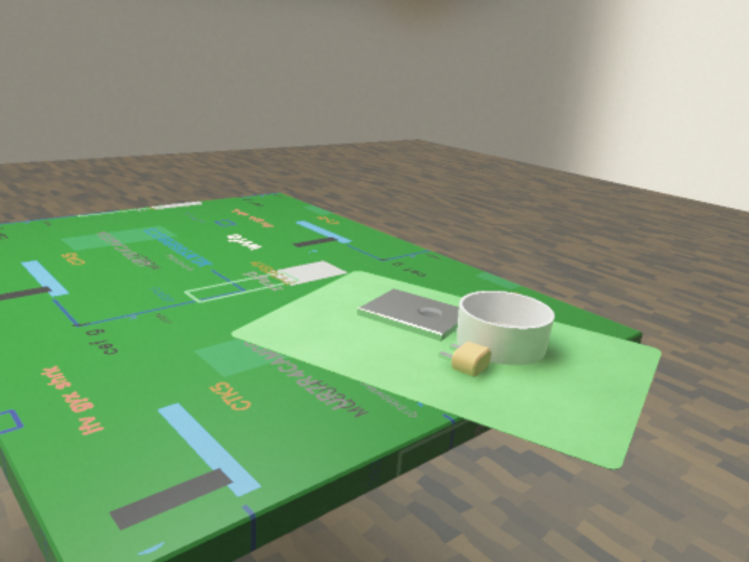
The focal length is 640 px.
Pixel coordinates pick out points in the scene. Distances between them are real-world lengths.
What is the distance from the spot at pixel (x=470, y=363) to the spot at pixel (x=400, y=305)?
15.1 centimetres
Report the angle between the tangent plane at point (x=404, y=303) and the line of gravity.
90°
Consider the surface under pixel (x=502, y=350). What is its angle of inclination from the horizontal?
87°
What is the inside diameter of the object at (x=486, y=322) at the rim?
8.7 centimetres
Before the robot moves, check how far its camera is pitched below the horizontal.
21°
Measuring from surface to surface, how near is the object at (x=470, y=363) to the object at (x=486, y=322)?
0.6 centimetres
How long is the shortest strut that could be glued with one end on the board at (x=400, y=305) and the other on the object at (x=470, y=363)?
2.8 centimetres
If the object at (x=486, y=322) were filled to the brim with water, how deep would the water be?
3.3 centimetres
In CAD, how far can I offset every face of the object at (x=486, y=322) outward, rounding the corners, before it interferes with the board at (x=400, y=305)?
0.5 centimetres
